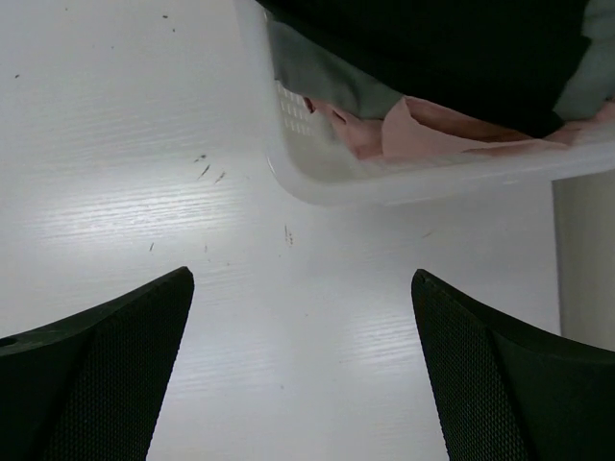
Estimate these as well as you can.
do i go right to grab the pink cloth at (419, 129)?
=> Yes
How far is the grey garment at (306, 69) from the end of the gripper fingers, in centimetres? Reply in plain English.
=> Measured from the fingertips, the grey garment at (306, 69) is 13.6 centimetres away.
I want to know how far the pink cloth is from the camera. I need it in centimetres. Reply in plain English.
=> The depth of the pink cloth is 21.3 centimetres.
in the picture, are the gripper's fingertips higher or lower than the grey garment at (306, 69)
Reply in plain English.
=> The gripper's fingertips are lower in the picture.
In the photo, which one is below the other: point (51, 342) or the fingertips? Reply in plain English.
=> Point (51, 342) appears below the fingertips in the photo.
